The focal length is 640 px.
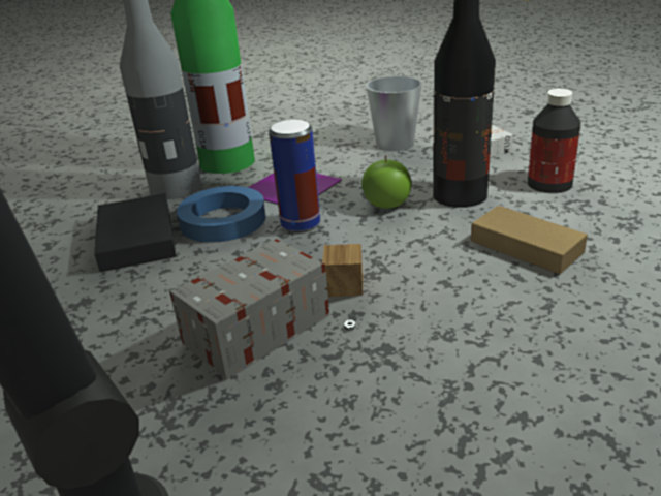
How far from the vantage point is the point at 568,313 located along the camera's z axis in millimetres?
637

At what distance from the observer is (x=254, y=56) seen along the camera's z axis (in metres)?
1.61

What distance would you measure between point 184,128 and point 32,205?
255 mm

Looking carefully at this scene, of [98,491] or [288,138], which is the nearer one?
[98,491]

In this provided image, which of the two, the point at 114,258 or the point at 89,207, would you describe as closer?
the point at 114,258

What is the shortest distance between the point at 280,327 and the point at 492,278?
0.24 meters

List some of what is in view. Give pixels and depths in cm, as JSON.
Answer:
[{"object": "bottle", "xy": [554, 145], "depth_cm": 82.9}, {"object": "box", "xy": [250, 306], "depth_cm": 58.1}]

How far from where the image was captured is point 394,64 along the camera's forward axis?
57.95 inches

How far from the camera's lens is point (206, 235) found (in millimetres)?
811

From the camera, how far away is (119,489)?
0.41 m

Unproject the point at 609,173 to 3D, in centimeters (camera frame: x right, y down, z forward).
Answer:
(40.5, -10.9, 90.7)

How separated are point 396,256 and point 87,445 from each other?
1.492ft

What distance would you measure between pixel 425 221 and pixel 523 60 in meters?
0.80

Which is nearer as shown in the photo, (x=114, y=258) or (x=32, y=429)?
(x=32, y=429)

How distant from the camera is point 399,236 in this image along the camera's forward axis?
0.80 m

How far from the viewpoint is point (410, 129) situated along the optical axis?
1014 millimetres

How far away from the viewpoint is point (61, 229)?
0.87 m

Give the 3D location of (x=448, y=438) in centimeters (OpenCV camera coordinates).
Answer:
(9.5, 15.4, 51.1)
